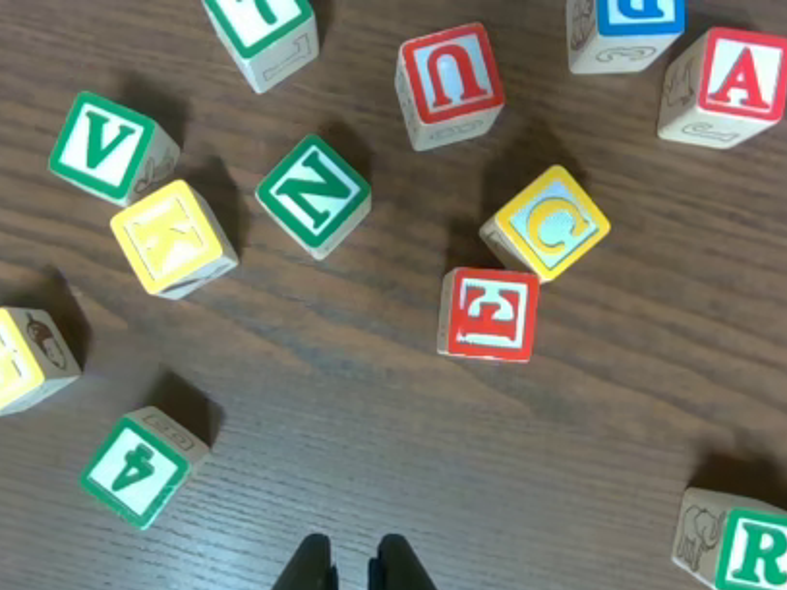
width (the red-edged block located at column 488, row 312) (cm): 3.1
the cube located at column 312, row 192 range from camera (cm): 21.3
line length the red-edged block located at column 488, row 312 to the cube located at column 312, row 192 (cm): 7.2
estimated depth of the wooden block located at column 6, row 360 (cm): 21.6
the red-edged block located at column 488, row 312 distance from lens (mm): 213
